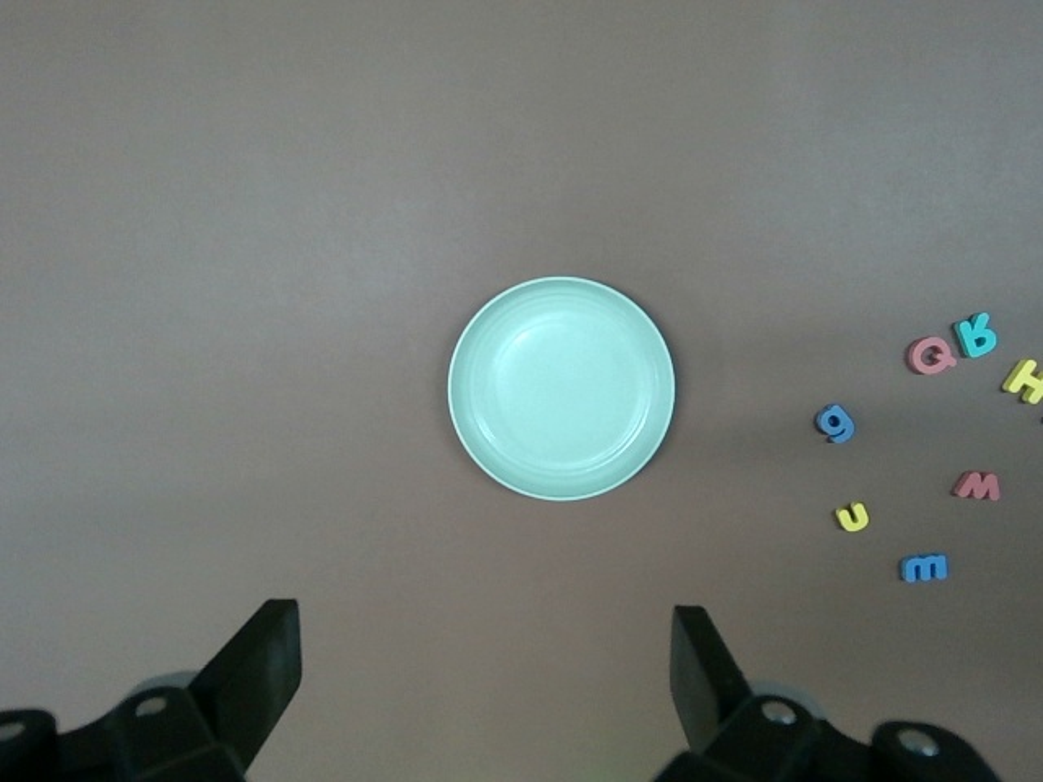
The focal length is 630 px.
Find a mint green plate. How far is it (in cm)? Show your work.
Pixel: (559, 367)
Endpoints: (448, 388), (673, 388)
Span in the image = 673 - 448 = 225 px
True span ≈ 19.8 cm
Distance from the camera = focal length · true span / span in the image = 630 · 19.8 / 225 = 55.4 cm
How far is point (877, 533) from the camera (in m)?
0.585
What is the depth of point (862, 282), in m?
0.550
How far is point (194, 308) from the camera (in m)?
0.589
